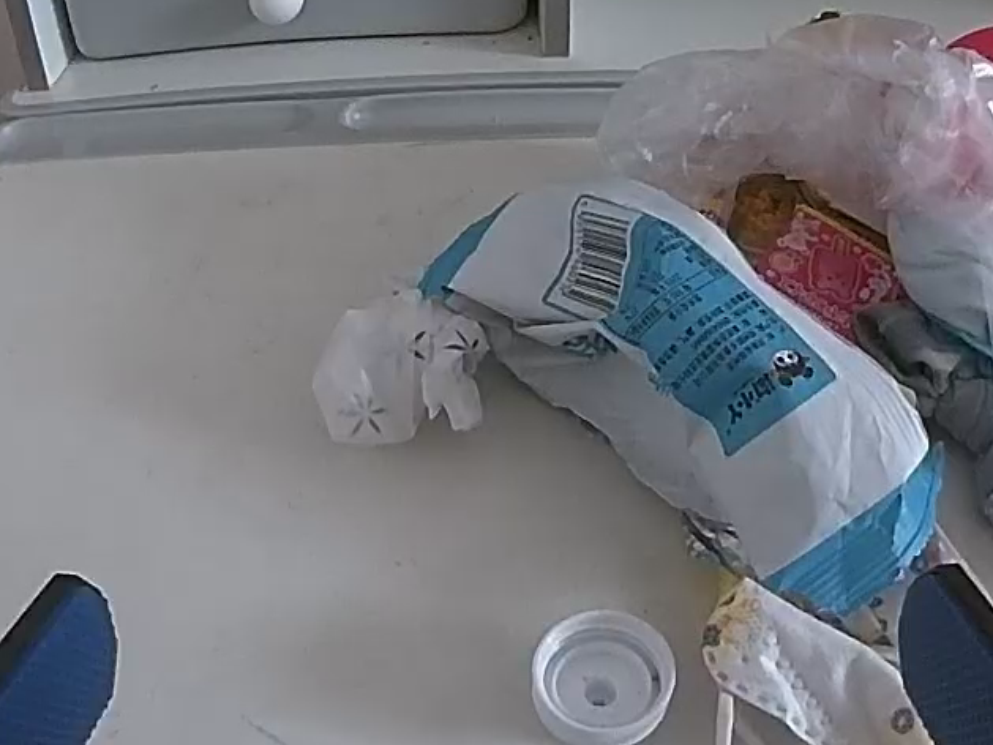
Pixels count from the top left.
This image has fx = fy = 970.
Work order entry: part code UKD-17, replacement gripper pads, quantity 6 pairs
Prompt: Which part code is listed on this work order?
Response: The part code listed is UKD-17.

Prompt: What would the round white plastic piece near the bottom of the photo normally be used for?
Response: It looks like a cap, which is normally used to close a bottle or jar.

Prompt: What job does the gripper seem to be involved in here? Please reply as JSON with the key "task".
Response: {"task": "picking up or sorting litter on a white surface"}

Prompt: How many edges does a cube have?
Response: Twelve edges

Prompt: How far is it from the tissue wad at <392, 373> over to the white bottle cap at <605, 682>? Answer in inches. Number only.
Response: 3.8

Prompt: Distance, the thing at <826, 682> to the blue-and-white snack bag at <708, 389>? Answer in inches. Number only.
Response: 2.8

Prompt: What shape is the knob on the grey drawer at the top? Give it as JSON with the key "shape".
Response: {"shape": "round"}

